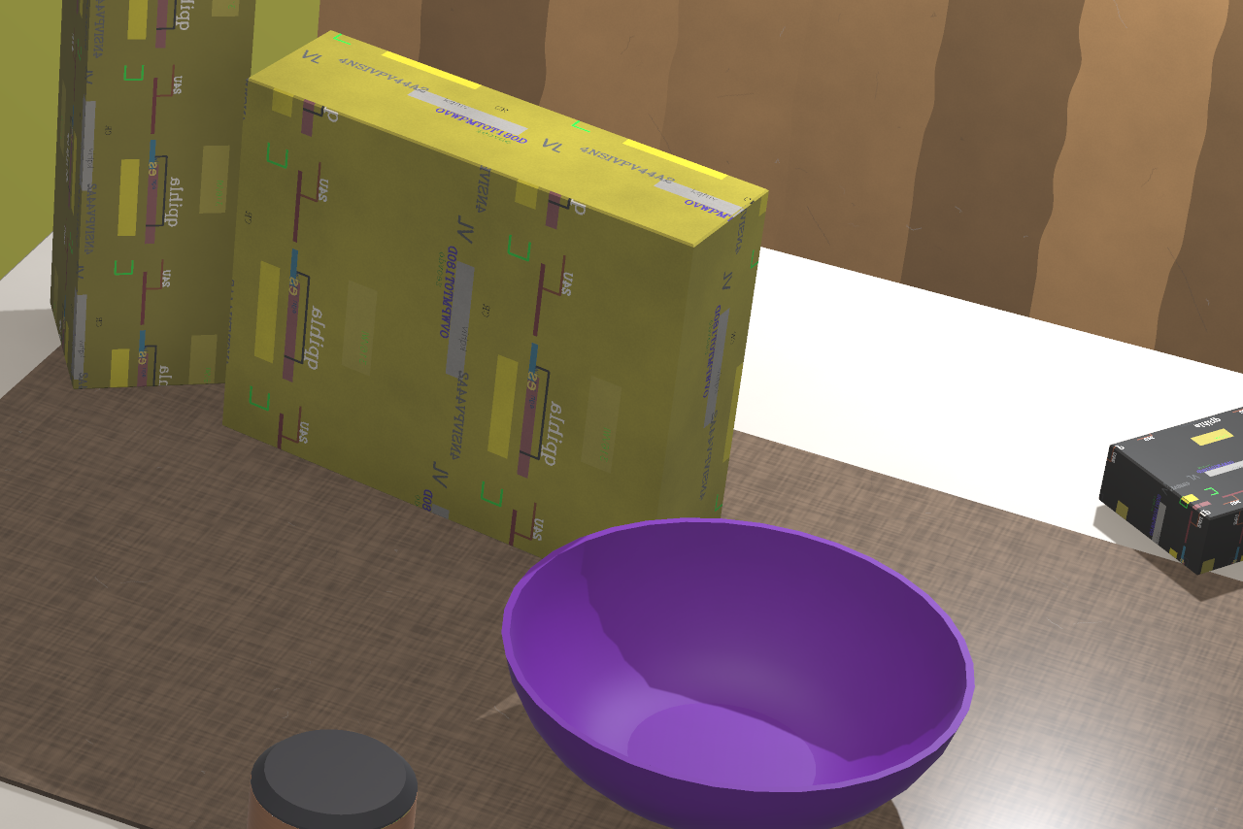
Let me know the depth of point (82, 751). Use feet.
About 4.7 ft.

Find the distance between point (507, 437) and the camera. Use feet.
About 5.1 ft.

Straight-line distance, point (82, 751) to the box @ (484, 300) (feet)?
About 0.8 ft.

I'd like the distance from the camera to the bowl @ (734, 673). Use feet.
About 5.0 ft.

how far between point (808, 508) and the bowl @ (734, 673)
Use feet.
About 0.5 ft.

